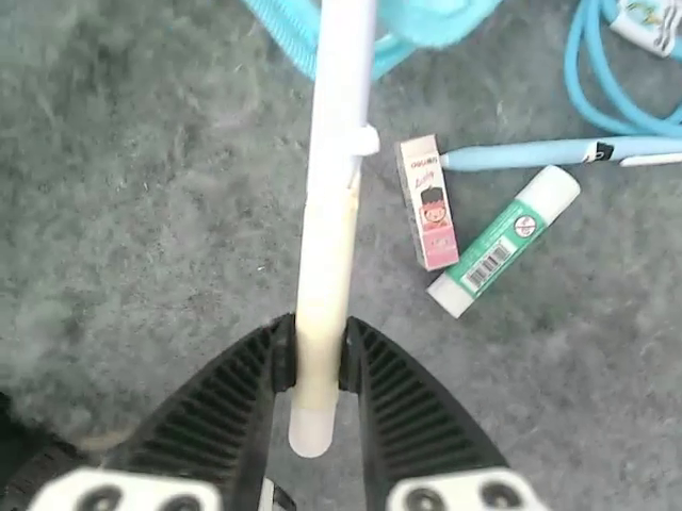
**Question:** Toward which side of the frame must the small eraser at <420, 169> be moved to get to the small tag at <647, 21>? Say left or right.
**Answer:** right

**Question:** The small tag at <647, 21> remains still. In the picture, must the small eraser at <420, 169> travel down or up to get to it?
**Answer:** up

**Question:** In terms of width, is the small eraser at <420, 169> smaller than 34 millimeters? (Y/N)
**Answer:** Y

